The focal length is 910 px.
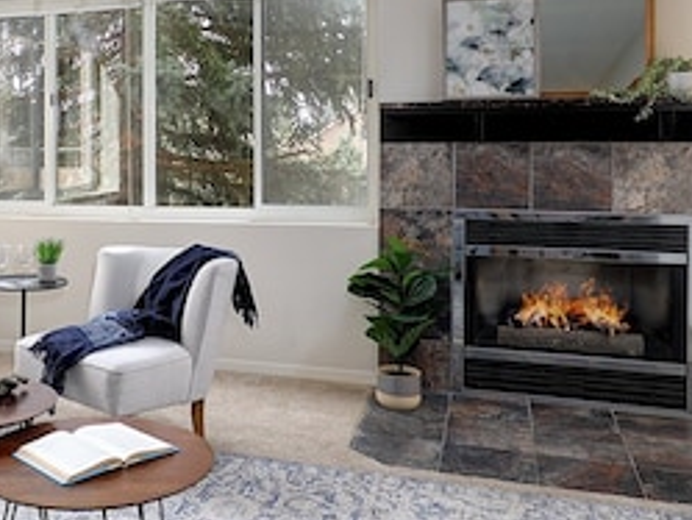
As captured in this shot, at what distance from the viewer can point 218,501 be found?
3.10 m

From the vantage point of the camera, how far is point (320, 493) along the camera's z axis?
3246 mm

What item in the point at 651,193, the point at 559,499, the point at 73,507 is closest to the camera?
the point at 73,507

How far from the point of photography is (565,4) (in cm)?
448

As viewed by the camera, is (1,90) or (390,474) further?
(1,90)

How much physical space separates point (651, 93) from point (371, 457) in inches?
79.6

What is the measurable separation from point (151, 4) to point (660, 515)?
137 inches

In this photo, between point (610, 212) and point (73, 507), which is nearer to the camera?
point (73, 507)

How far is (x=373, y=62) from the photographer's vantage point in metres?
4.78

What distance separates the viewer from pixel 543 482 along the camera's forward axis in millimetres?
3528

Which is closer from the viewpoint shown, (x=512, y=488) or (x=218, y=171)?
(x=512, y=488)

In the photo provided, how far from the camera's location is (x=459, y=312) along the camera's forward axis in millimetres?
4636

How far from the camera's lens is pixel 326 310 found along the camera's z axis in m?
4.81

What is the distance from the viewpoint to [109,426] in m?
2.34

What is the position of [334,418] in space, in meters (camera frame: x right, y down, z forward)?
(-0.07, 0.71, 4.17)

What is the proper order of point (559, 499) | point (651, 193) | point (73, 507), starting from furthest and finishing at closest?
1. point (651, 193)
2. point (559, 499)
3. point (73, 507)

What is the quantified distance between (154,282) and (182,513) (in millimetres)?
1151

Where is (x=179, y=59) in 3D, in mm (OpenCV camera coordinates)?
(-934, -1122, 4979)

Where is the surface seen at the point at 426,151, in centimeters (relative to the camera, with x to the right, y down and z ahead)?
(36, -53, 460)

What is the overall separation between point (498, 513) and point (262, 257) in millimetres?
2063

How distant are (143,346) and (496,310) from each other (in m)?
1.94

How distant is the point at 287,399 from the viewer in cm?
445

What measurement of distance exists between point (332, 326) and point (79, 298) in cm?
145
